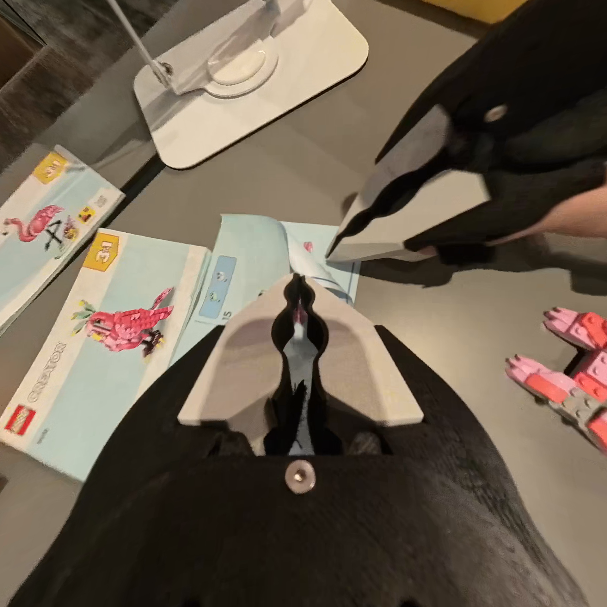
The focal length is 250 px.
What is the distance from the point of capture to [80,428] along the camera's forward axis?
0.200m

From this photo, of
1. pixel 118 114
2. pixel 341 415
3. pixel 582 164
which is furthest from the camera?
pixel 118 114

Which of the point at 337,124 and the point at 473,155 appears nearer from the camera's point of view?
the point at 473,155

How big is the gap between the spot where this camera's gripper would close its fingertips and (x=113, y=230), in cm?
21.3

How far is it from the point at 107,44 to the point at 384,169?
2.347 metres

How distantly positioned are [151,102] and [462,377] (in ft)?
1.287

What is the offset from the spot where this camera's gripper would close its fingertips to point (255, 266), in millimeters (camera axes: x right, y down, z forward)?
(-39, -16, 58)

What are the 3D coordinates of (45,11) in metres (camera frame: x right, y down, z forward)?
(-1.771, -2.003, 1.747)

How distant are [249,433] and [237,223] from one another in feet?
0.632

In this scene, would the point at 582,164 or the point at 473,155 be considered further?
the point at 473,155

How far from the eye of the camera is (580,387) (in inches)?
5.70

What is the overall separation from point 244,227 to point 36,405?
22.7 cm

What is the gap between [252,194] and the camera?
0.228m

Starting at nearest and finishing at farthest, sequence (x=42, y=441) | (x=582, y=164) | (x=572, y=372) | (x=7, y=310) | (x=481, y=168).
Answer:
1. (x=582, y=164)
2. (x=481, y=168)
3. (x=572, y=372)
4. (x=42, y=441)
5. (x=7, y=310)

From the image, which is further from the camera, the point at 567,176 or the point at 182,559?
the point at 567,176

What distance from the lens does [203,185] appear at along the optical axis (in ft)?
0.789

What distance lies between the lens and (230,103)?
0.831 feet

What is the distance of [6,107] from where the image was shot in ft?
5.152

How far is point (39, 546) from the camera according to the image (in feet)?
0.614

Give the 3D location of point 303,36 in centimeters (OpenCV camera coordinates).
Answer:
(0.0, -26.9, 25.6)

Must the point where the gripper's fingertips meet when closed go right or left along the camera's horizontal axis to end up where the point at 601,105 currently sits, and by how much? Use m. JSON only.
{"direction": "right", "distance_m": 0.098}

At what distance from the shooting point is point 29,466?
0.668 ft

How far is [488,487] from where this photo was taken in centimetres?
5.2

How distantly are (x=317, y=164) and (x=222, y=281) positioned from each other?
0.131 m

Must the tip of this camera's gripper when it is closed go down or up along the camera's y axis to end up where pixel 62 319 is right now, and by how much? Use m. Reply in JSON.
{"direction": "down", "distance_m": 0.029}

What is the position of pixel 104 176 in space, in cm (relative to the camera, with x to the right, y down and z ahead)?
(-20.9, -13.3, 26.6)

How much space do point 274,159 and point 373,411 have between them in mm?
235
